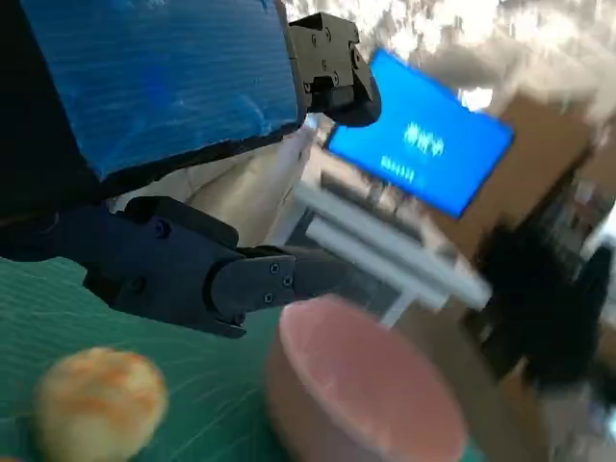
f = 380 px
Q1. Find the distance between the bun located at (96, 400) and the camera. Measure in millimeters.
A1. Roughly 228 millimeters from the viewpoint.

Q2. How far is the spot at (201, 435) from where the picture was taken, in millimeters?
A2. It's 296 millimeters away.

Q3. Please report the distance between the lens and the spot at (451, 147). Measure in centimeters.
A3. The depth is 131.8 centimeters.

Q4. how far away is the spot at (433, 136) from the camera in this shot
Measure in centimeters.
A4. The depth is 129.5 centimeters.

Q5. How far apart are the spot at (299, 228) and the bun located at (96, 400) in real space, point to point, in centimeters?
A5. ~82.8 centimeters

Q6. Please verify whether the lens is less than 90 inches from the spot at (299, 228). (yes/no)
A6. Yes

